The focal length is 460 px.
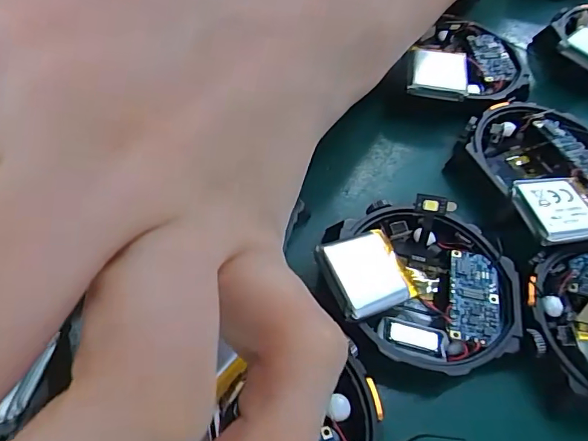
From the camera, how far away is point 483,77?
0.585 ft

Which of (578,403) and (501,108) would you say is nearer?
(578,403)

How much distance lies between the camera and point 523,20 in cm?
22.1

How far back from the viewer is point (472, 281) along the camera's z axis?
0.128m

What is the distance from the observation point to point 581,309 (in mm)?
123

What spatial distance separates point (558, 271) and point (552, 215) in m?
0.016

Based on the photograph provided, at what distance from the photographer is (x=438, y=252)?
136 mm

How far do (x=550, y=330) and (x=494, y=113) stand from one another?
0.252 feet

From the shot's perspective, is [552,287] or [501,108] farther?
[501,108]

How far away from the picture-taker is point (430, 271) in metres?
0.134

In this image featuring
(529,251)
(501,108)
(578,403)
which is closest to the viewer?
(578,403)

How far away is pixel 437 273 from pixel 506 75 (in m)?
0.090

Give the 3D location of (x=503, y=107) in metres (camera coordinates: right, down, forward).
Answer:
(0.076, -0.040, 0.167)

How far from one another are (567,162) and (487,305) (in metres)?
0.068

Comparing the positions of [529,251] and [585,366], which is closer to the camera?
[585,366]

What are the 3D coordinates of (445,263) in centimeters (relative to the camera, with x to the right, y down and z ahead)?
(4.4, 1.2, 13.3)

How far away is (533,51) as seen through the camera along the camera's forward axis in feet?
0.678

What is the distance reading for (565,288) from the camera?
0.132m

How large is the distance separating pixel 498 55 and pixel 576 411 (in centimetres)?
13.0

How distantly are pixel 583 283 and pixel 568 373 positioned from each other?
2.9 centimetres

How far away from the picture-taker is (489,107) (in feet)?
0.549

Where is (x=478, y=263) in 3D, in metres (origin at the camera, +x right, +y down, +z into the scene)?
(0.053, 0.012, 0.131)

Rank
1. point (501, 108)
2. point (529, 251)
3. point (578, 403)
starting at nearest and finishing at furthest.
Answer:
point (578, 403)
point (529, 251)
point (501, 108)
